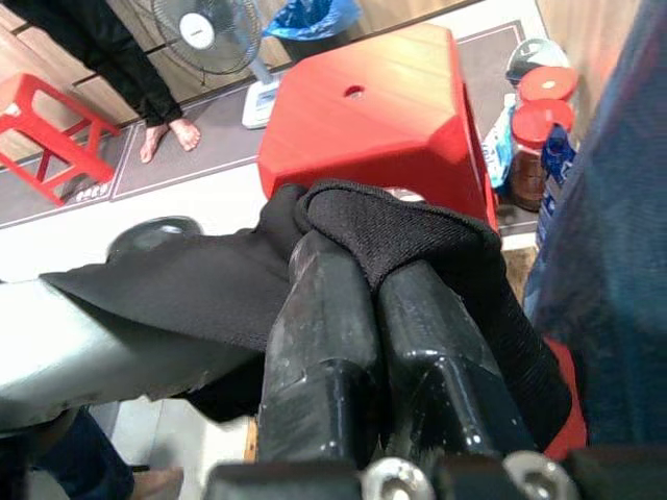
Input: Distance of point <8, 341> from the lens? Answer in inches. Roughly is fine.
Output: 8 inches.
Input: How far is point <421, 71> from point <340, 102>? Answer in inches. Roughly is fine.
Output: 5 inches.
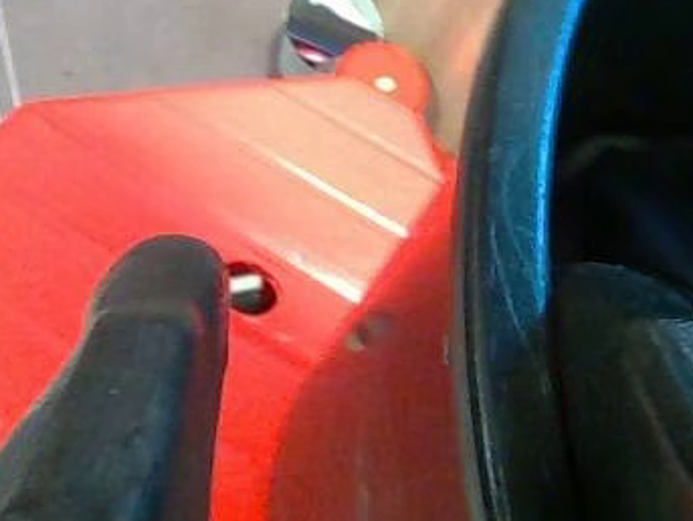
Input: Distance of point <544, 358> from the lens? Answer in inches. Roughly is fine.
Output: 4 inches.
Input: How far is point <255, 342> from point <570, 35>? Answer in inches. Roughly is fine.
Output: 13 inches.
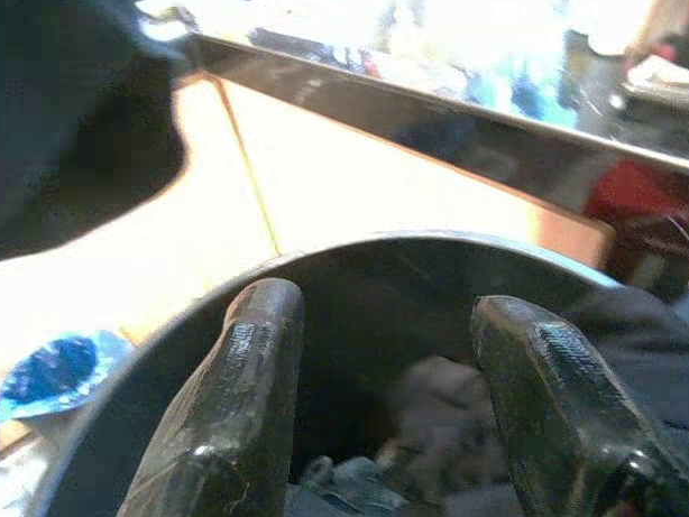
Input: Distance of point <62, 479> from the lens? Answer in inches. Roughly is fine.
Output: 9 inches.
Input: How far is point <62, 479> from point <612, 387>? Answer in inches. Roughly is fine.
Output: 11 inches.
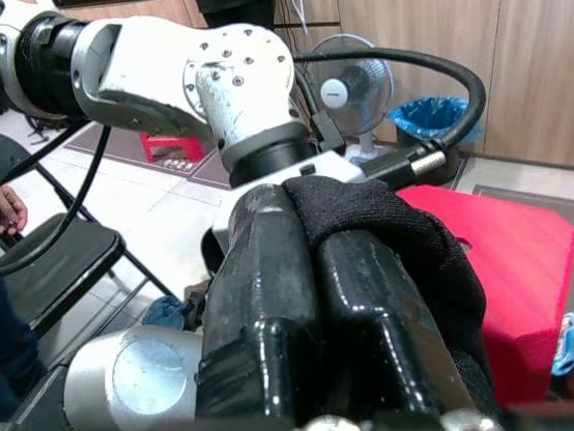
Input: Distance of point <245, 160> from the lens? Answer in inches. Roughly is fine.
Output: 7 inches.
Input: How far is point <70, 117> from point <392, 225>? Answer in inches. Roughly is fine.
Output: 9 inches.
